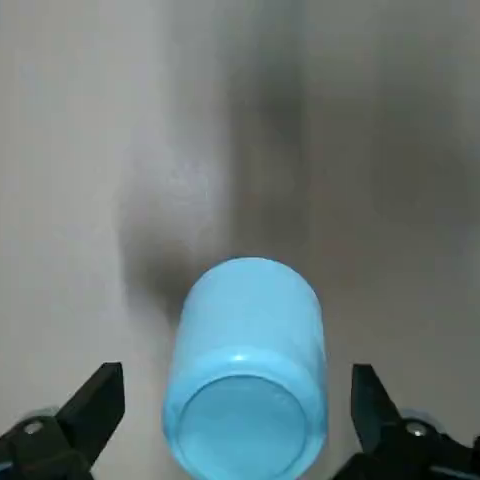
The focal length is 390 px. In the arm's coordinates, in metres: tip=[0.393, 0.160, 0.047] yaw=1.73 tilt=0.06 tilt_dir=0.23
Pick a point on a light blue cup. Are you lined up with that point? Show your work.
Light blue cup: at (247, 375)
Going straight down, the gripper lands at: (240, 371)
Offset right in the picture ~ 0.005 m
Offset up in the picture ~ 0.015 m
Picture right, in the arm's axes = (cos(yaw), sin(yaw)) = (cos(1.73), sin(1.73)) = (-0.159, 0.987)
Picture up, in the arm's axes = (-sin(yaw), cos(yaw)) = (-0.987, -0.159)
Move = offset right * picture right + offset up * picture up = 0.005 * (-0.159, 0.987) + 0.015 * (-0.987, -0.159) = (-0.016, 0.003) m
Goal = tip + move = (0.393, 0.160) + (-0.016, 0.003) = (0.377, 0.163) m
Length of the move = sqrt((-0.016)**2 + 0.003**2) = 0.016 m
Lined up (within 0.02 m)? 0.016 < 0.02, so yes
